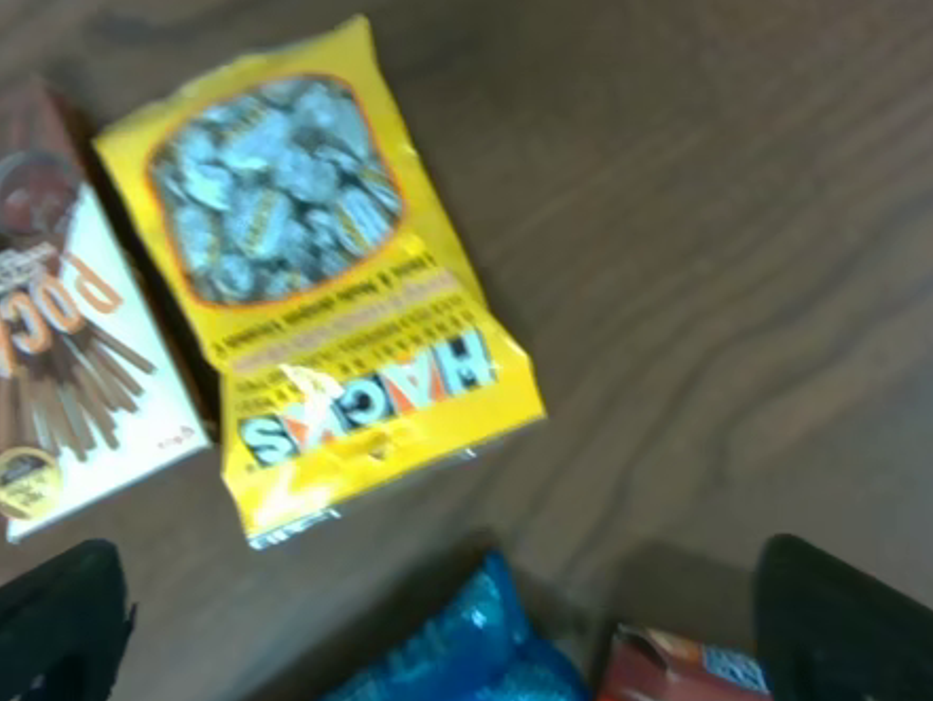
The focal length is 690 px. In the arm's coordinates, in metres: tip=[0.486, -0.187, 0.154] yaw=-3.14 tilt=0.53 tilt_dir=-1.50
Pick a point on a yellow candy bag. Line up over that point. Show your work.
Yellow candy bag: at (293, 223)
Going straight down, the gripper lands at: (447, 478)
Error right in the image ≈ -0.054 m
Error up in the image ≈ 0.089 m
Image right, in the arm's axes = (cos(yaw), sin(yaw)) = (cos(-3.14), sin(-3.14)) = (-1.000, -0.002)
Image up, in the arm's axes = (-sin(yaw), cos(yaw)) = (0.002, -1.000)
Move = error right × image right + error up × image up = -0.054 × (-1.000, -0.002) + 0.089 × (0.002, -1.000) = (0.054, -0.089) m
Goal = tip + move = (0.486, -0.187) + (0.054, -0.089) = (0.540, -0.276) m
Length of the move = √(0.054² + (-0.089)²) = 0.104 m
Lined up to begin with (within 0.02 m)? 0.104 ≥ 0.02, so no
